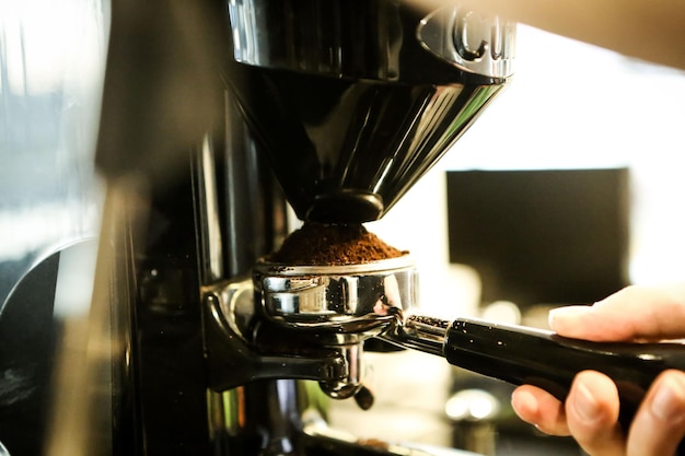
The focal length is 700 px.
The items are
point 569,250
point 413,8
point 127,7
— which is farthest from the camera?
point 569,250

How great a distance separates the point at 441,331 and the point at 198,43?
21 centimetres

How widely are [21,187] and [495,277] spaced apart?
63 cm

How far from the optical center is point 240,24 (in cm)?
36

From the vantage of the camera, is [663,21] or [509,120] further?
[509,120]

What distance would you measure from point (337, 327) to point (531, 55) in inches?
22.9

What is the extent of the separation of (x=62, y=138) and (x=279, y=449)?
0.83ft

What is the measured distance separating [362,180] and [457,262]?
545 mm

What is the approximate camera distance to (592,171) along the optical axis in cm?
85

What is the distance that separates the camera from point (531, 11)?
337mm

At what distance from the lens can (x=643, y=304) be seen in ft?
1.22

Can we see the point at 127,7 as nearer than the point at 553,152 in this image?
Yes

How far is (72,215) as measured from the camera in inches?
16.1

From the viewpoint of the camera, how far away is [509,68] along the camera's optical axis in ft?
1.23

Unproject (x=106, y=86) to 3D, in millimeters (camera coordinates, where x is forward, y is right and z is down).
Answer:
(401, -135, -81)

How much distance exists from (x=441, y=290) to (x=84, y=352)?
1.89 feet

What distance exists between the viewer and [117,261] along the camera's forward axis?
406mm

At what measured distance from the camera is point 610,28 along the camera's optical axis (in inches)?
14.2

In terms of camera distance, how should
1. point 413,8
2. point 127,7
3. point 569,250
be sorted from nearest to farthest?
point 413,8, point 127,7, point 569,250

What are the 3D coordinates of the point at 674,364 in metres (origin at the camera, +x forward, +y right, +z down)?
(0.30, 0.14, 0.06)

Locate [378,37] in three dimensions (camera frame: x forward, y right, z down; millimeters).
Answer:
(337, 17, -92)

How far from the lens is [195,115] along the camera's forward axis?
0.43m

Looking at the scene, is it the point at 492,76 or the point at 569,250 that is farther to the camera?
the point at 569,250
